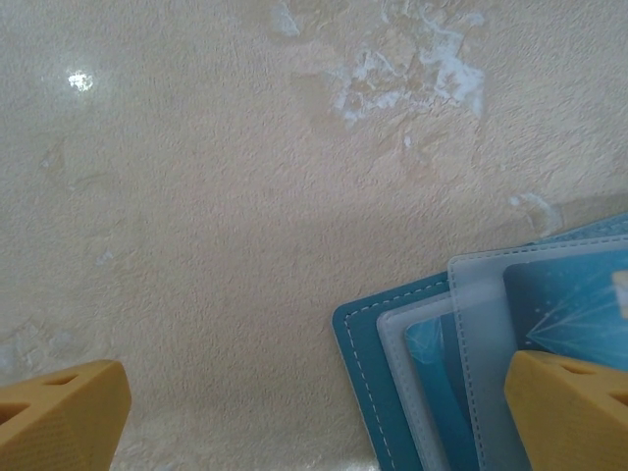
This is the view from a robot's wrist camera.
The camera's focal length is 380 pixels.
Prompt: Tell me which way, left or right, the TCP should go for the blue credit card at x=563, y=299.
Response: Right.

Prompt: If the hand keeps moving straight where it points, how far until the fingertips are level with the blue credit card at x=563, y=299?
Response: 0.3 inches.

